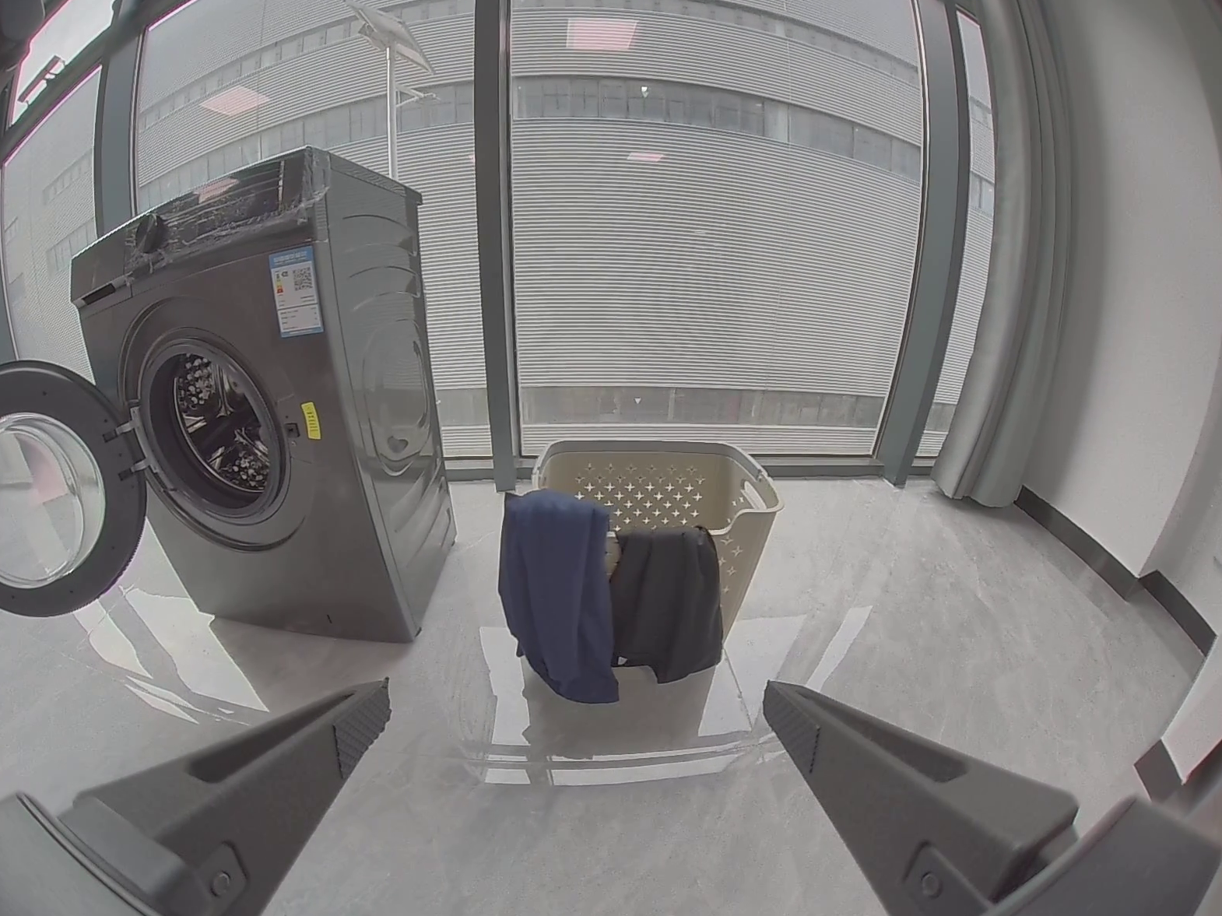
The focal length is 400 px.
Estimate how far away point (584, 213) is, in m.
1.057
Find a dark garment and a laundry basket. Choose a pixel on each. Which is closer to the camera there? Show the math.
Dark garment: pixel (666, 580), depth ≈ 55.8 cm
Laundry basket: pixel (655, 485), depth ≈ 79.7 cm
Compare the depths: 55.8 < 79.7
Closer to the camera: dark garment
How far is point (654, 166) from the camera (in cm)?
98.5
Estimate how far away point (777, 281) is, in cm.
114.8
